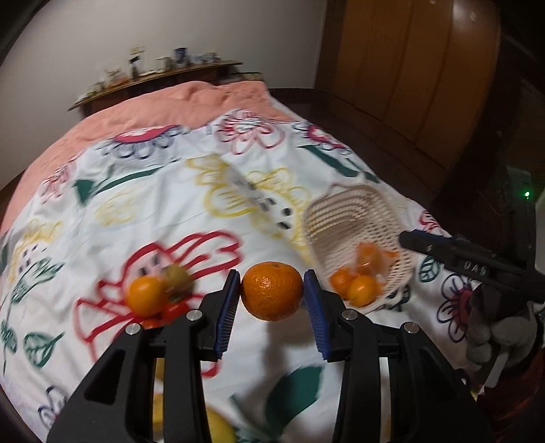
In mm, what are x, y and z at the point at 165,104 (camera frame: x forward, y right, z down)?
(626, -398, -450)

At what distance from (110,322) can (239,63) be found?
263.2cm

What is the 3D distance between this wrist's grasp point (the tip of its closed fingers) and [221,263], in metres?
0.08

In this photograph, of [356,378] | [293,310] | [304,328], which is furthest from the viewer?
[304,328]

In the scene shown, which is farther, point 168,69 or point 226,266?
point 168,69

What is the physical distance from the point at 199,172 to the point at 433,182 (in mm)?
1771

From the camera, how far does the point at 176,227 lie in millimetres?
220

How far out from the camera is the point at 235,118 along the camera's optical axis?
0.53 meters

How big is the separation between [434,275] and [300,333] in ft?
0.90

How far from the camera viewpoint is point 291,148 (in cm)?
45.6

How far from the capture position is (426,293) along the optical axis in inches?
10.25

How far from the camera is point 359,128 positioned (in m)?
1.84

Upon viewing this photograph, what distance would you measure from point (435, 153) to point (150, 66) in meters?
3.04

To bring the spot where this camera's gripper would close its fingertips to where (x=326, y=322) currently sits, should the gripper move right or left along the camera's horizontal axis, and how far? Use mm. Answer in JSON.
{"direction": "right", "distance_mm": 24}

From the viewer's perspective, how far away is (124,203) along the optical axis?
0.23 metres

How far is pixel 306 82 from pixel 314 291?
3.65 meters

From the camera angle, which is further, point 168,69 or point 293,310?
point 168,69

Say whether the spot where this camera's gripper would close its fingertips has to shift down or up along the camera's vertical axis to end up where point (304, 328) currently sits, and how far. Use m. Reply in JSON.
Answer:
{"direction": "down", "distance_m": 0.049}

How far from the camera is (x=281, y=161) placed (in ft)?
1.43

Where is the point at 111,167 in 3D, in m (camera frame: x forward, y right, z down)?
(0.323, -0.322, -0.114)

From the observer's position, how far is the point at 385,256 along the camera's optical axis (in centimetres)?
27.6

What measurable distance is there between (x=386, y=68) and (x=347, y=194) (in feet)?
5.99

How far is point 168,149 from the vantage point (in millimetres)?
383

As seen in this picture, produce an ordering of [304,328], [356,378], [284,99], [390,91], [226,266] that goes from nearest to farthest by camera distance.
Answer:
[356,378]
[304,328]
[226,266]
[390,91]
[284,99]

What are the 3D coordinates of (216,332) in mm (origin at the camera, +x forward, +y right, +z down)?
(70, -21, 41)

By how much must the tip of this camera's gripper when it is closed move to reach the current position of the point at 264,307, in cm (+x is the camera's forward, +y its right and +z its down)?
(-1.7, -0.3, 1.3)

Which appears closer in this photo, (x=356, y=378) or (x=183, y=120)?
(x=356, y=378)
